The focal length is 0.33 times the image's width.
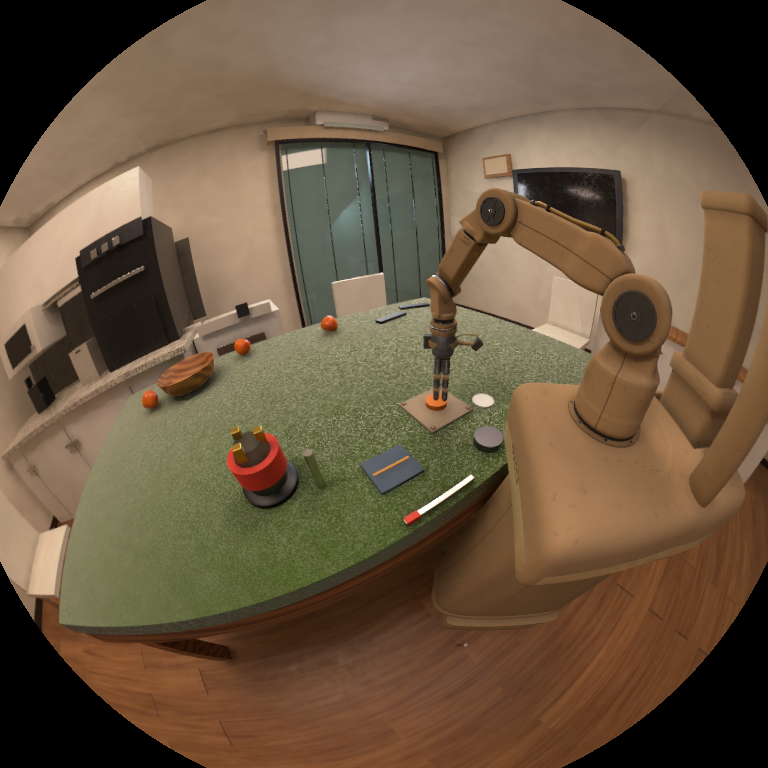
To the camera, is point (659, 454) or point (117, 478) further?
point (117, 478)

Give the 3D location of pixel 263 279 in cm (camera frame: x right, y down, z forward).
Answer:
(-136.7, -118.5, 250.4)

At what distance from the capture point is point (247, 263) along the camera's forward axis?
2324 mm

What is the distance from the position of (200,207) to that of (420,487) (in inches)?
124.20

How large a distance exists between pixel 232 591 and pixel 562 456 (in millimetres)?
521

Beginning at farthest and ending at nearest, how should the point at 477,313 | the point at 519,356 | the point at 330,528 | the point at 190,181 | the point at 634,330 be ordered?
the point at 190,181 → the point at 477,313 → the point at 519,356 → the point at 330,528 → the point at 634,330

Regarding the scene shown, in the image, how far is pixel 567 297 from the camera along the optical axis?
67.43 inches

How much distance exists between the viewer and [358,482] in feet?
1.56

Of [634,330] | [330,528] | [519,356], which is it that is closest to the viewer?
[634,330]

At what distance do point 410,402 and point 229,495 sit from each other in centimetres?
50.4

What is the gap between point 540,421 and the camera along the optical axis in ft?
0.92

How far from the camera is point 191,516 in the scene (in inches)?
15.29

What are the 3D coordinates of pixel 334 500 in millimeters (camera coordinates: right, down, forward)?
(-94, 220, 441)

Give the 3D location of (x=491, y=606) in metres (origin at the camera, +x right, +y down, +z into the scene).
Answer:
(0.282, 0.584, 0.445)

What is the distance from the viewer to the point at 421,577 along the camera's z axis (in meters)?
0.86

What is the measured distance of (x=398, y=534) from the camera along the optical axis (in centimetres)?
37.3

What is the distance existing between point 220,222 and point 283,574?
3055 mm

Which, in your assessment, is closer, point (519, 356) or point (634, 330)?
point (634, 330)

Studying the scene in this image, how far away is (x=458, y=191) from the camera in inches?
117.18

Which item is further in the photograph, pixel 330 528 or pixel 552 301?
pixel 552 301

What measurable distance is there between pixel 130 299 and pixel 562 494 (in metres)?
1.95

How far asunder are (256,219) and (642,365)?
3142 millimetres

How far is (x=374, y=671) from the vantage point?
1.665 ft
